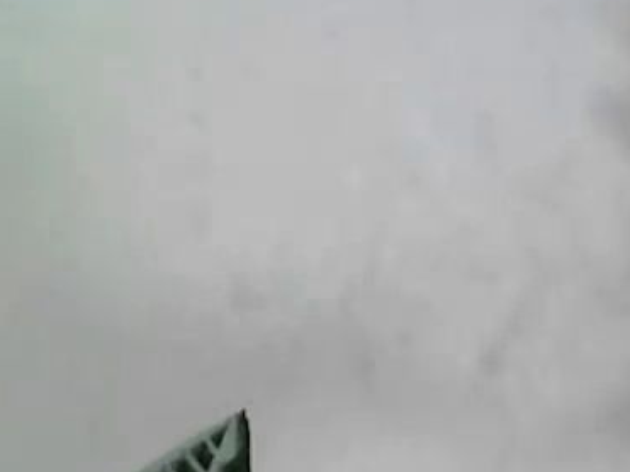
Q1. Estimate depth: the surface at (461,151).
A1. Roughly 22.0 centimeters.

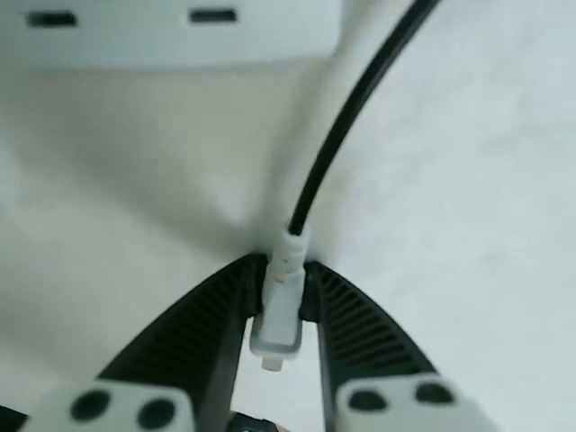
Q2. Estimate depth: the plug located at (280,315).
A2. Roughly 11.9 centimeters.

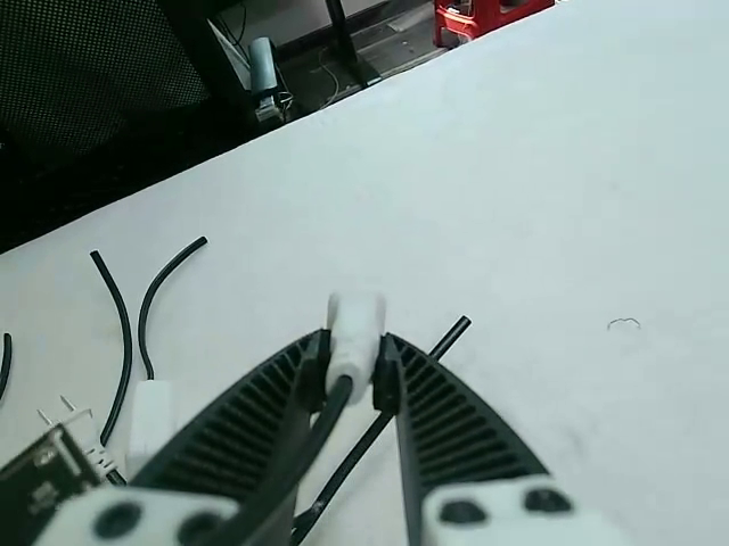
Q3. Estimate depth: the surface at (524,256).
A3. Roughly 28.9 centimeters.

